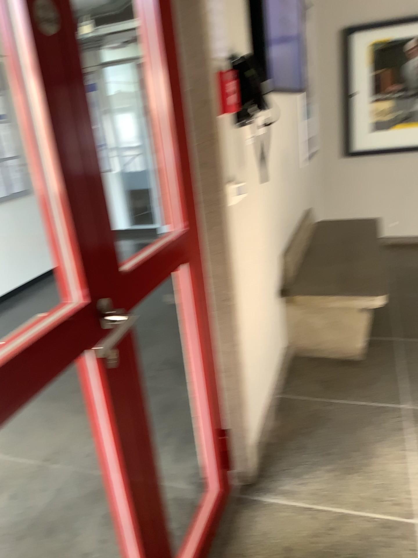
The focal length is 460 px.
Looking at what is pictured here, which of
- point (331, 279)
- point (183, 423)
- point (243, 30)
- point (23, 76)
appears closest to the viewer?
point (23, 76)

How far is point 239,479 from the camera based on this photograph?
6.21ft

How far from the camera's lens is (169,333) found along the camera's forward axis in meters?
3.27

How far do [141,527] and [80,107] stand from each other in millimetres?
977

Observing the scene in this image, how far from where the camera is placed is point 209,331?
5.36ft

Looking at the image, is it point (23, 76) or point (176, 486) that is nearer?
point (23, 76)

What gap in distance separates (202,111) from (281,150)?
1518 millimetres

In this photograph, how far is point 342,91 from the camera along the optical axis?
432 centimetres

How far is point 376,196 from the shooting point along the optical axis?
454cm

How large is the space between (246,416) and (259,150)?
1272 millimetres

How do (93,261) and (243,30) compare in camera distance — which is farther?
(243,30)

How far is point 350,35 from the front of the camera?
413 centimetres

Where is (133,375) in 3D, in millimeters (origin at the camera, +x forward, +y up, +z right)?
(1108, -232, -184)

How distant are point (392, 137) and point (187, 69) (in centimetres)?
352

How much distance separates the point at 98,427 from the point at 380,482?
1305 mm

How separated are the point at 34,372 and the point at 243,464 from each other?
134 centimetres

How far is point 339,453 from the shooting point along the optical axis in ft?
6.58

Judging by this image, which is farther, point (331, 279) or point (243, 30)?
point (331, 279)

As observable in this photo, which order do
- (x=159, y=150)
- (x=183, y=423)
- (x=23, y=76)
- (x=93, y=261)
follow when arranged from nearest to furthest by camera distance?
1. (x=23, y=76)
2. (x=93, y=261)
3. (x=159, y=150)
4. (x=183, y=423)

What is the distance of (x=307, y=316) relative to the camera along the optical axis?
106 inches

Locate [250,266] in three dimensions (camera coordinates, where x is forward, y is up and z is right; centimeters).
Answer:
(213, 5, 19)

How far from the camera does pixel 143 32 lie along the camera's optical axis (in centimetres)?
129

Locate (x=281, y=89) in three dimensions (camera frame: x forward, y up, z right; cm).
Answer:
(443, 179, 68)
